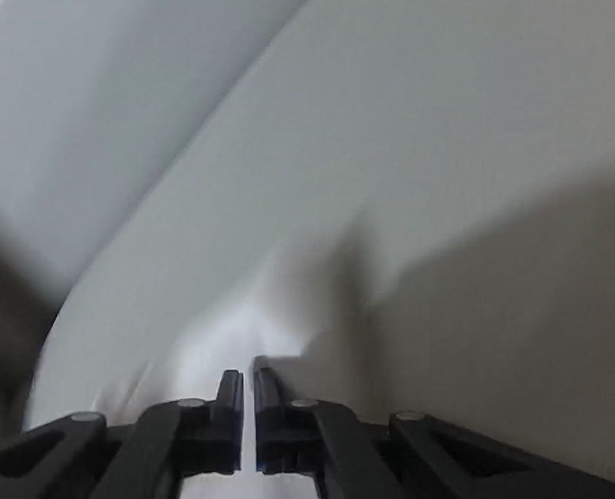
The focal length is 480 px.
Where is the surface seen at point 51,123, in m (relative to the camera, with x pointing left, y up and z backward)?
(0.262, 0.134, -0.441)

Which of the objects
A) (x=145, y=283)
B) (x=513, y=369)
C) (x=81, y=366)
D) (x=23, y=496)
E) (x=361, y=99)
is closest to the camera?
(x=23, y=496)

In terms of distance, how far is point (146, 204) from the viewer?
15.39 inches

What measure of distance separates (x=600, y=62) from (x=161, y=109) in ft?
1.195

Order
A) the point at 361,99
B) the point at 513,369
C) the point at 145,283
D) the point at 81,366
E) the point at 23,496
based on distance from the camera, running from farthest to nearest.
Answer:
the point at 81,366, the point at 145,283, the point at 361,99, the point at 513,369, the point at 23,496

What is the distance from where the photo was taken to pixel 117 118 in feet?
1.358

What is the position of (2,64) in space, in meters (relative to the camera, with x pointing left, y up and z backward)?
(0.318, 0.204, -0.415)

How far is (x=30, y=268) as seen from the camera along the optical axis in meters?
0.608

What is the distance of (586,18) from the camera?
0.109m

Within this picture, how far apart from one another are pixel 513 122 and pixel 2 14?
49.3 cm

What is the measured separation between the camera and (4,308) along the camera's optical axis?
0.634 metres

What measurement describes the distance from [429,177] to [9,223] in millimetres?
608

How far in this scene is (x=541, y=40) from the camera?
0.397 ft

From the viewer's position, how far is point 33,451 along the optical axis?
0.070m

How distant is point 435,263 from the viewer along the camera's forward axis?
4.82 inches

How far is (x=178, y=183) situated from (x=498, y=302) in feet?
0.907

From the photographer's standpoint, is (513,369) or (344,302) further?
(344,302)

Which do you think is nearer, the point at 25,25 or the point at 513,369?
the point at 513,369

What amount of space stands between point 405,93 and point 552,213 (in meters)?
0.083

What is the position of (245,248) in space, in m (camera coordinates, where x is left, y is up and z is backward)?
(0.027, 0.001, -0.212)

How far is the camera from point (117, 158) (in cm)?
44.2

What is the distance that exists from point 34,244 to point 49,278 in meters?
0.060

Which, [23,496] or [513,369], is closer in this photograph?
[23,496]
